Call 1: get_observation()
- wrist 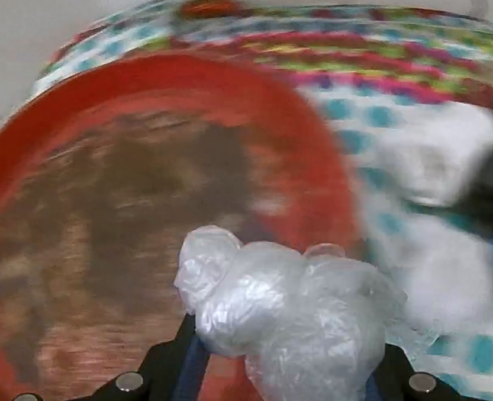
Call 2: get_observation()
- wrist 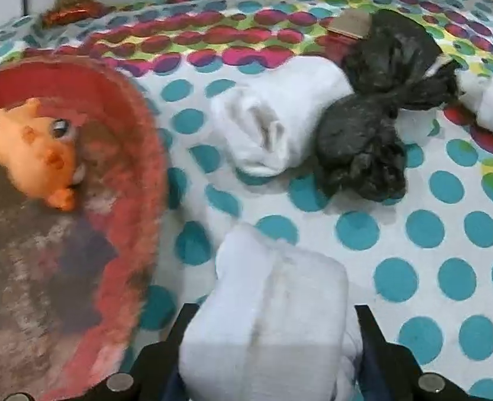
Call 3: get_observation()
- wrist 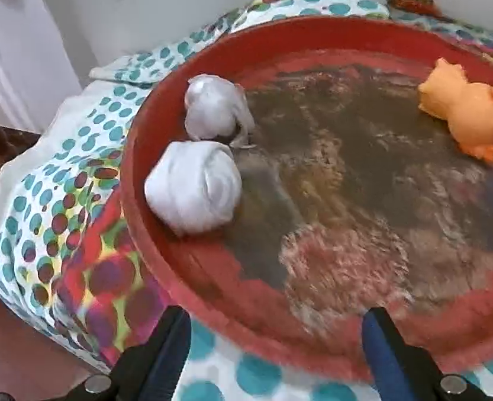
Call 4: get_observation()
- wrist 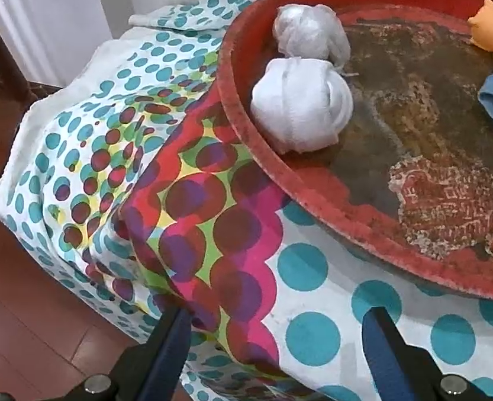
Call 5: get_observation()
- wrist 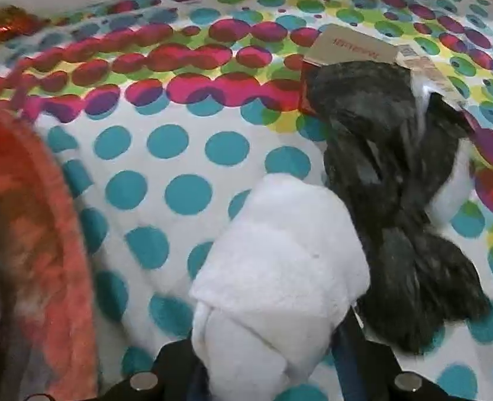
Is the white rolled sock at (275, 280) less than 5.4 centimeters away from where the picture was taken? no
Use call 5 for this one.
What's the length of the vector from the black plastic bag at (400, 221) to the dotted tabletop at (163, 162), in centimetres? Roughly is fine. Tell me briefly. Roughly 13 centimeters.
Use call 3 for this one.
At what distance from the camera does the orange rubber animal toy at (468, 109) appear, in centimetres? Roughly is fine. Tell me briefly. 22 centimeters.
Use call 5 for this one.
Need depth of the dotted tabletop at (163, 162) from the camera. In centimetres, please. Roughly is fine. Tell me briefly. 20 centimeters, roughly.
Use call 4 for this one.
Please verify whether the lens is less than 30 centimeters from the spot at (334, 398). yes
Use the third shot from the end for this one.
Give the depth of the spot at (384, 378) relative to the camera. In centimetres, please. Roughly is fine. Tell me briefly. Depth: 9 centimeters.
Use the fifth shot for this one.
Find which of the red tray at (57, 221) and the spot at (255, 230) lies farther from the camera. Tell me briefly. Looks like the red tray at (57, 221).
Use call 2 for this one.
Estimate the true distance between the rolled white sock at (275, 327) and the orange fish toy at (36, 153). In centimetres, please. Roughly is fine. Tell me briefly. Around 16 centimeters.
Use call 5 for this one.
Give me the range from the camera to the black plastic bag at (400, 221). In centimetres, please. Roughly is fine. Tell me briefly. Roughly 14 centimeters from the viewpoint.
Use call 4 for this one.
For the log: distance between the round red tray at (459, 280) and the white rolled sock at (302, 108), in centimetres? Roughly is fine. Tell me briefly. Estimated: 11 centimeters.
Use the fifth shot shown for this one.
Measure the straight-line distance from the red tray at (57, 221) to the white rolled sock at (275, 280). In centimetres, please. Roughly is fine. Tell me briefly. ~10 centimeters
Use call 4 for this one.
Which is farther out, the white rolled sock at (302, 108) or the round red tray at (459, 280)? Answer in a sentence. It's the white rolled sock.
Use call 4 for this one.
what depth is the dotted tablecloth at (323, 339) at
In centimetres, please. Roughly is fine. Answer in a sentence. The dotted tablecloth at (323, 339) sits about 15 centimeters away.
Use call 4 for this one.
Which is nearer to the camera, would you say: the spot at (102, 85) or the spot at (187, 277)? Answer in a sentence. The spot at (187, 277) is closest.
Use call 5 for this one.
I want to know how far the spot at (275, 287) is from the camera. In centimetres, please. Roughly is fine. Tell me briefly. Somewhere near 9 centimeters.
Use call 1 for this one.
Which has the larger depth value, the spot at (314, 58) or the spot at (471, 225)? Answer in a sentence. The more distant is the spot at (314, 58).
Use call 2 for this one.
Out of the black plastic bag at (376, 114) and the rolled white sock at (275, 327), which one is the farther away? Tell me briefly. Looks like the black plastic bag.
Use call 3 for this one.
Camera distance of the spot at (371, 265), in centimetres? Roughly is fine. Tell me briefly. Looks like 20 centimeters.
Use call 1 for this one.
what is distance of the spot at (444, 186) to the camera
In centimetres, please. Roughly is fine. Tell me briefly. About 19 centimeters from the camera.
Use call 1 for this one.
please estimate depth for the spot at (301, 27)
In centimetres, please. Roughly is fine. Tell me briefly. Somewhere near 35 centimeters.
